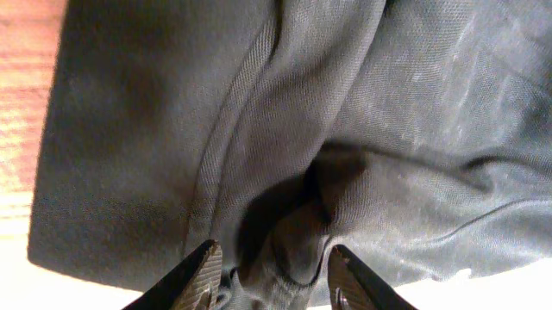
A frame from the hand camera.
Q1. the depth at the black cloth near (286, 127)? Use inches. Number only.
A1. 4.4

Q2. How much should the claw move across and up or down to aim at the black cloth near (286, 127)? Use inches.
A2. 0.2 to the right, 1.3 up

